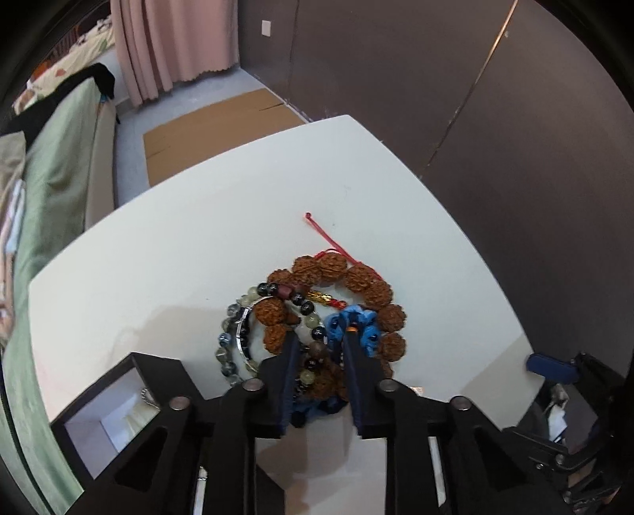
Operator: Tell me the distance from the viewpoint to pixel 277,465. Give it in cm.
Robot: about 12.0 cm
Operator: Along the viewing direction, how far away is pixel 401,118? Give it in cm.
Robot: about 52.6 cm
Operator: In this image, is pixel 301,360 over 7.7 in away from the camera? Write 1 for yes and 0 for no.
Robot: 0
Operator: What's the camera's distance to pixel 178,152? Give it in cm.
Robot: about 77.5 cm
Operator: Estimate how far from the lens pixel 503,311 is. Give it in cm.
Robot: about 17.0 cm
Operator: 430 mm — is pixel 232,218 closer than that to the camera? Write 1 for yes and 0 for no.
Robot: 1
